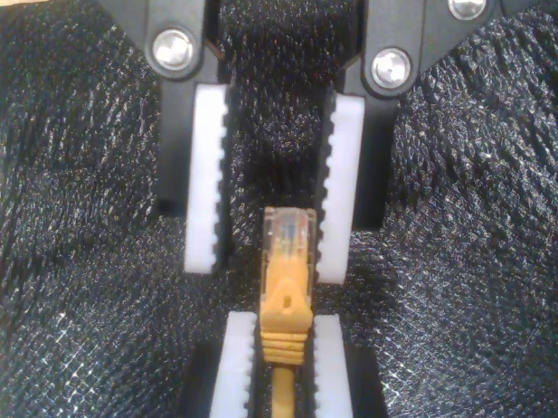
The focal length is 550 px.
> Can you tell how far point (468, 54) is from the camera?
16.1 in.
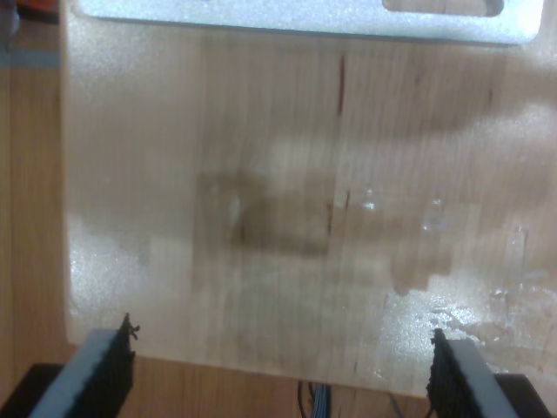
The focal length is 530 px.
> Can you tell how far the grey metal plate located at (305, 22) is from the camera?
5.6 in.
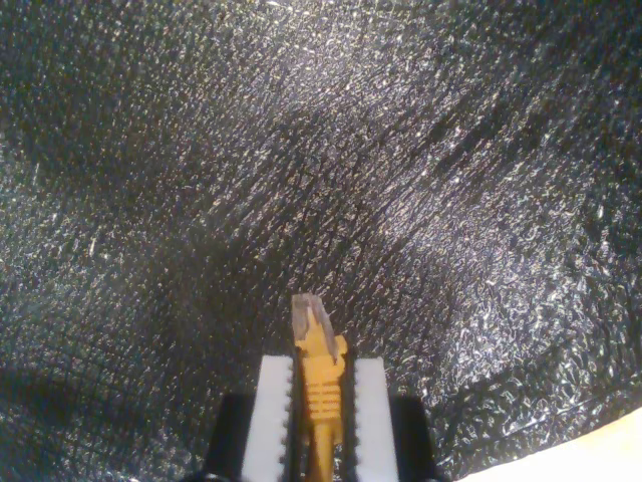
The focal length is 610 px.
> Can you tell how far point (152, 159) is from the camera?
13.3 in.
